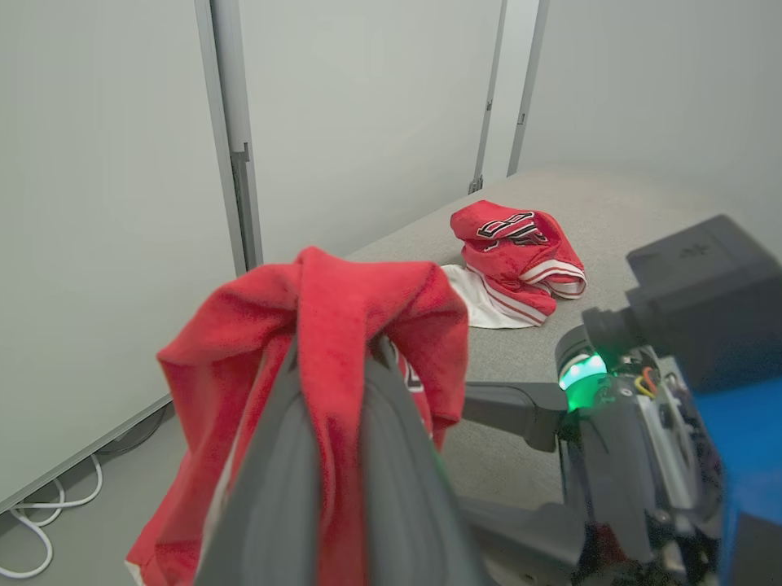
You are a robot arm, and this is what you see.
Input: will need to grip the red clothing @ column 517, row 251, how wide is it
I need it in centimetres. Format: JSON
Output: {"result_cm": 10.7}
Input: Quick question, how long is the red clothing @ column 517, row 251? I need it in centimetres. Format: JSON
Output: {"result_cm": 16.2}
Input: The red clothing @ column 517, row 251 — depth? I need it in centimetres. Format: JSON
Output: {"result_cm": 45.4}
